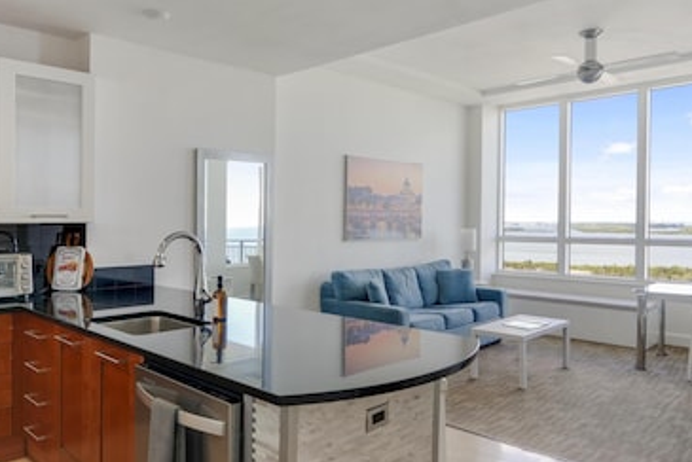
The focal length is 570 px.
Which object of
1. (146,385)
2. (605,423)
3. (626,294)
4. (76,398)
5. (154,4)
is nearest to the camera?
(146,385)

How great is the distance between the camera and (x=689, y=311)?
6.42 metres

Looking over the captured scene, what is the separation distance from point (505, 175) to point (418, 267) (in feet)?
7.55

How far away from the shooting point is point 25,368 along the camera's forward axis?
301cm

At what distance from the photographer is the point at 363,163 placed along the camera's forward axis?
240 inches

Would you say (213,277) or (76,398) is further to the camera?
(213,277)

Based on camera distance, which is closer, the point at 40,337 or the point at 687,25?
the point at 40,337

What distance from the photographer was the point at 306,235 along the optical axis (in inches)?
216

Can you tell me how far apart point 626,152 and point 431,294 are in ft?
9.38

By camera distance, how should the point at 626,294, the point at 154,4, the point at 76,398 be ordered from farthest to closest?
the point at 626,294
the point at 154,4
the point at 76,398

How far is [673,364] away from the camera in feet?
18.9

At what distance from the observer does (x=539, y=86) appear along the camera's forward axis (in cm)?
659

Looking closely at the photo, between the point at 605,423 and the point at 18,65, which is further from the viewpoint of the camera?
the point at 605,423

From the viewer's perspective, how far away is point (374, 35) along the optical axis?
3.78 metres

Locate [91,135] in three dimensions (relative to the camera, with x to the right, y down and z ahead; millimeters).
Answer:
(-1640, -615, 3581)

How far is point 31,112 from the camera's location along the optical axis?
11.0 ft

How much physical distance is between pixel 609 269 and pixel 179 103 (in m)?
5.40

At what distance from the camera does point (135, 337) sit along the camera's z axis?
7.33 ft

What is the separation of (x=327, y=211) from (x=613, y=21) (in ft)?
9.53

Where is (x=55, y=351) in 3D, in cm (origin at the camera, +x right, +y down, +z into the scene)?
(-144, 59, 273)

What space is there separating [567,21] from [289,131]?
8.14 ft

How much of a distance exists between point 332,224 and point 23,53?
10.2ft

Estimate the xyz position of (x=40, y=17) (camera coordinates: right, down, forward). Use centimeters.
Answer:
(-189, -131, 341)
